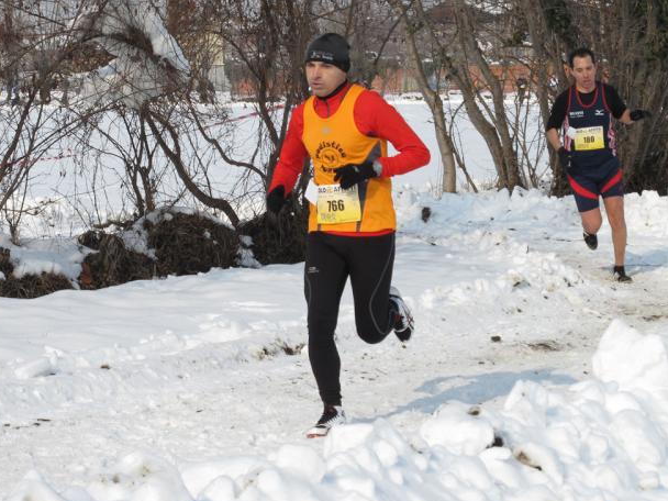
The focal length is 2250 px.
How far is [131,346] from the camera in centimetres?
1367

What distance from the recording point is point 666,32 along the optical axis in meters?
28.4

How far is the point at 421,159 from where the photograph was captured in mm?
10374

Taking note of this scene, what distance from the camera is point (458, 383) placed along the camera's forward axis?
12400 mm

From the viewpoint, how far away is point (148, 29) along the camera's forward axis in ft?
59.0

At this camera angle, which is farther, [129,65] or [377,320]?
[129,65]

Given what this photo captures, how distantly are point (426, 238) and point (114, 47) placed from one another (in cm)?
672

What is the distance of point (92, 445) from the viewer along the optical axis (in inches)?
396

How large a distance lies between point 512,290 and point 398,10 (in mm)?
6814

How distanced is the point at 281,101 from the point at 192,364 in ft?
25.8

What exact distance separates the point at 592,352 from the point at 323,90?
420 centimetres

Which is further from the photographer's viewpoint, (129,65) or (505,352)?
(129,65)

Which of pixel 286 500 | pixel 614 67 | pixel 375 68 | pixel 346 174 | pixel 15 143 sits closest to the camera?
pixel 286 500

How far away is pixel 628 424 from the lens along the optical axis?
9391 mm

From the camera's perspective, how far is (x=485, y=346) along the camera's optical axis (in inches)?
566

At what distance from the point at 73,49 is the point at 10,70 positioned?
2.18 feet

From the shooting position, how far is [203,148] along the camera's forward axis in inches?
794

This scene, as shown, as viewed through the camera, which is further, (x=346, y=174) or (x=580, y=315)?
(x=580, y=315)

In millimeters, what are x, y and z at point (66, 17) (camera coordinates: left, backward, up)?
(2063, -17341, 1800)

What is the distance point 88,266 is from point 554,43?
12.1m

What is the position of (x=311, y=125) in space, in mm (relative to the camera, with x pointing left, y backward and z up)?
(106, -10538, 584)

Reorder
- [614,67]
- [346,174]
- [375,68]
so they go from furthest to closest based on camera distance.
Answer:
[614,67]
[375,68]
[346,174]

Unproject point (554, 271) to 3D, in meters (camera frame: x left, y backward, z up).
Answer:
(-1.83, -18.64, -0.18)
